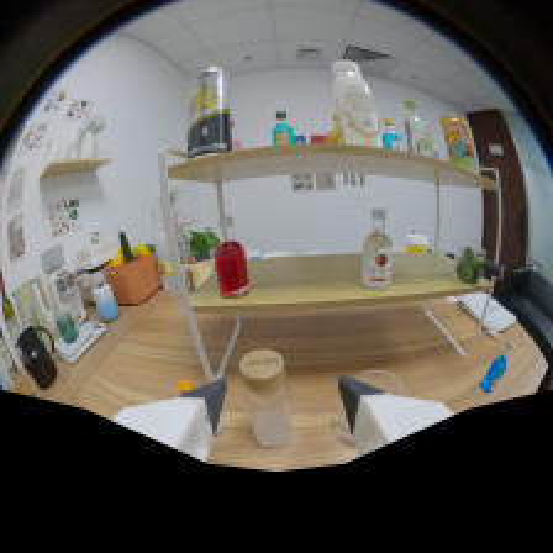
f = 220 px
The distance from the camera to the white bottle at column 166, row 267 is 697 millimetres.
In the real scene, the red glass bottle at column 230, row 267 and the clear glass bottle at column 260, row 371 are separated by 132 millimetres, point to point.
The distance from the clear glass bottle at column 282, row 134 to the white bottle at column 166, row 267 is 605 millimetres.
